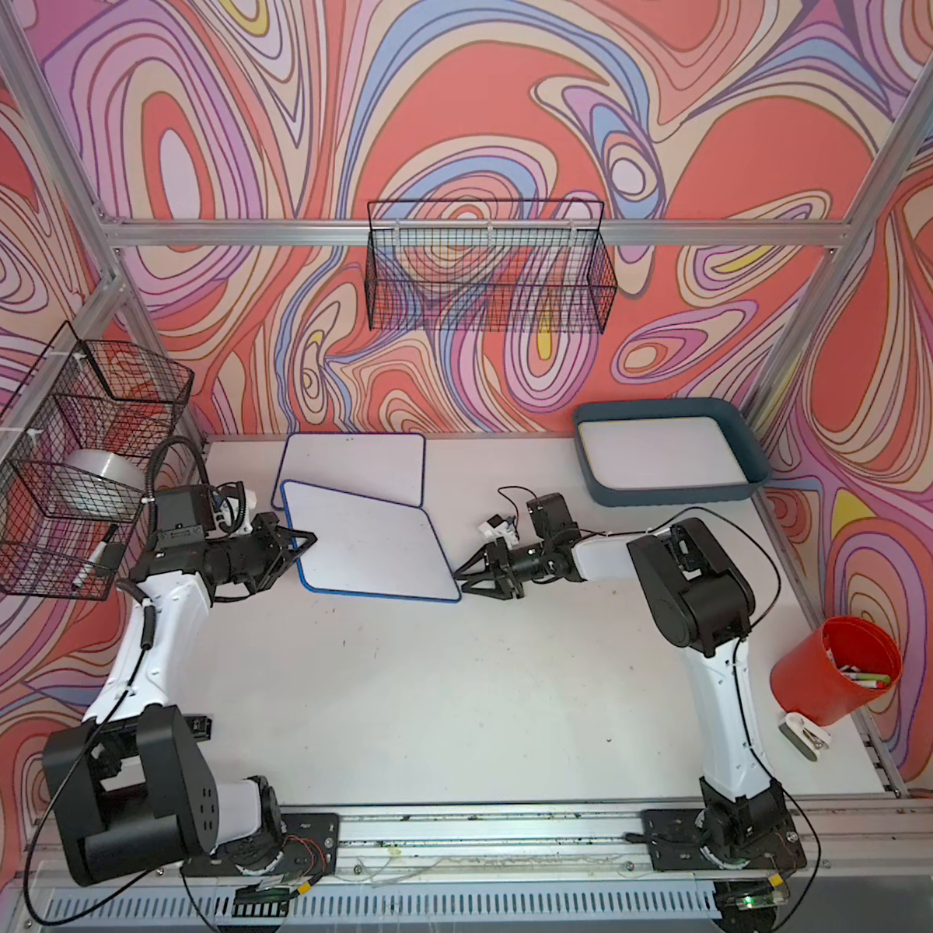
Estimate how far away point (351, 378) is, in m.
1.153
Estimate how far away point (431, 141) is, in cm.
84.0
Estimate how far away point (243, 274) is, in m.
0.980
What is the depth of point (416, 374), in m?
1.152
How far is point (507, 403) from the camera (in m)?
1.206
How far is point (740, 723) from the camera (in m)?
0.632
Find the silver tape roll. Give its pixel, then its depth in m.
(110, 483), 0.707 m
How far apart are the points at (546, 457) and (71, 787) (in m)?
0.987
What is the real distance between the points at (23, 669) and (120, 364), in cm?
49.5
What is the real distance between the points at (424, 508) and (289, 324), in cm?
42.8
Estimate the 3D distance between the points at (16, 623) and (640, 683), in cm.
89.2
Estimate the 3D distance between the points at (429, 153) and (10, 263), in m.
0.589
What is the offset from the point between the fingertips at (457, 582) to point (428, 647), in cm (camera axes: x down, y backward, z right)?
9.9, 4.3, -4.8
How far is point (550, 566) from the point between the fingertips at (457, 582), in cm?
17.9
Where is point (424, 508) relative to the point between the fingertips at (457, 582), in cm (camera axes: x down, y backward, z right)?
-12.3, -12.1, -6.0
